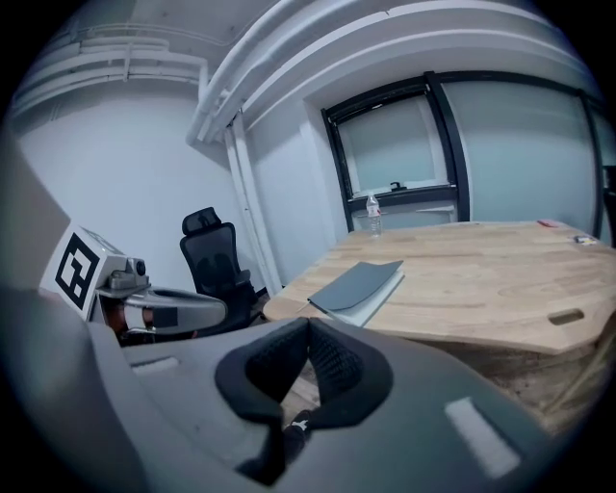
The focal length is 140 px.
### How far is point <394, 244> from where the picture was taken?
0.56 metres

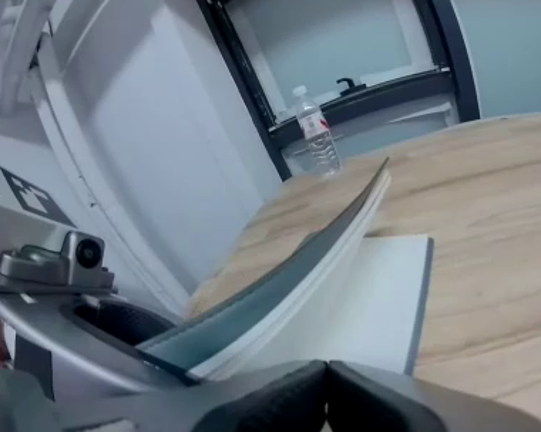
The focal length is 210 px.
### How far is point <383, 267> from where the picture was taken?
0.16 metres

